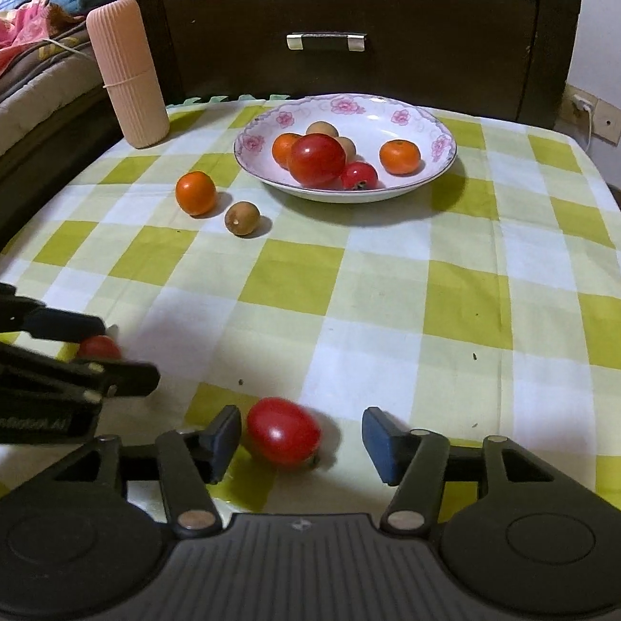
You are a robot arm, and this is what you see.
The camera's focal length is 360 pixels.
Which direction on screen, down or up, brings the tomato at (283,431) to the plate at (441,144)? Up.
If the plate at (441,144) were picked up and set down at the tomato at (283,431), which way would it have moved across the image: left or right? Left.
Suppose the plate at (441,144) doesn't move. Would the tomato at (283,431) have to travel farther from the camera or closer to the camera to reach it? Farther.
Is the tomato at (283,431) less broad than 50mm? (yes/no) Yes.
